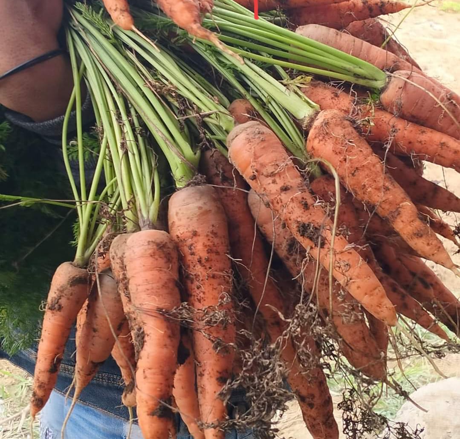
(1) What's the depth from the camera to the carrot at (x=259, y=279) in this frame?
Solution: 0.481 m.
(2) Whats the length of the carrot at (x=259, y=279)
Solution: 0.210 m.
